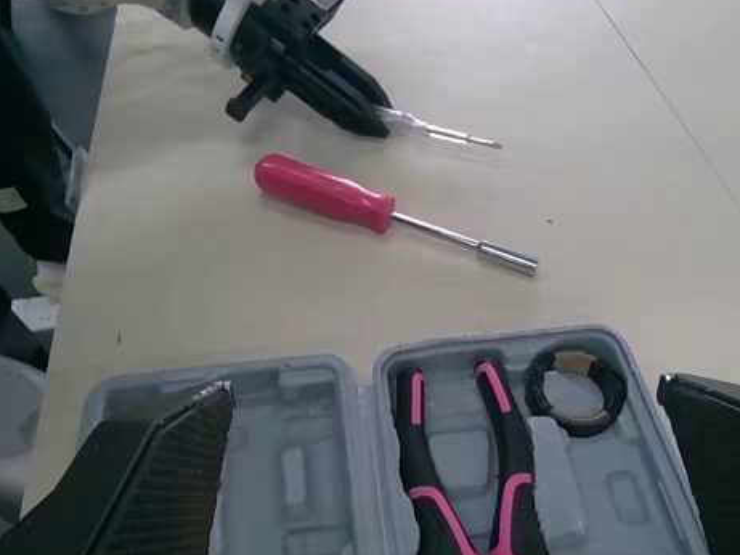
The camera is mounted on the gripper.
### Suppose the image is rotated 180 degrees. Which of the pink handle or the black tape roll would end up nearer the top edge?
The black tape roll

### Which way does the pink handle slide in the picture if it's pulled away from the black tape roll, right or left?
Left

### Reading the scene left to right like a line of text, which comes first, the black tape roll or the pink handle?
The pink handle

